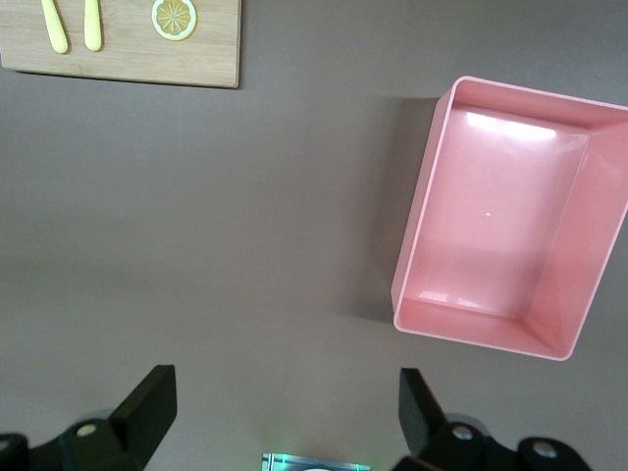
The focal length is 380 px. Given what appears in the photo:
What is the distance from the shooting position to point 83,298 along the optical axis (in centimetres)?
62.0

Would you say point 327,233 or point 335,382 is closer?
point 327,233

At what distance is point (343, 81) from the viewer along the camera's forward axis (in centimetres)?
52.7

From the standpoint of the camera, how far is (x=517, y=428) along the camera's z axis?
0.635 m

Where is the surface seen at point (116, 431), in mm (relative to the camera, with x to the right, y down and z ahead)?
(-59, 57, 111)

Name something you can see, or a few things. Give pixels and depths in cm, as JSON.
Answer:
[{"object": "empty bin", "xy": [417, 226], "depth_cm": 47.8}]

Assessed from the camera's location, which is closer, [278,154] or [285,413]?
[278,154]

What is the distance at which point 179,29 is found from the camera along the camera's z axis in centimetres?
51.0

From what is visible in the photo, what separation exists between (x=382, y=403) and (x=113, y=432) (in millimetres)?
600

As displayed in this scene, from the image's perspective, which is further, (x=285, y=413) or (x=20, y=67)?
(x=285, y=413)

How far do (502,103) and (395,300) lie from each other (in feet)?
0.961

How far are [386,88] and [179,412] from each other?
63.0 cm

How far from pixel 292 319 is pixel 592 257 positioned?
42.5 cm

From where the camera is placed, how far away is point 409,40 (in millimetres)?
511

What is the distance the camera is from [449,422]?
0.360 ft

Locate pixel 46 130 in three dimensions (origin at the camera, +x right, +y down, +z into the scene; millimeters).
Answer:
(-403, -158, 562)

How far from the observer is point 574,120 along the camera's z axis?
1.629 feet

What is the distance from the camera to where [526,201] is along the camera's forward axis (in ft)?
1.806
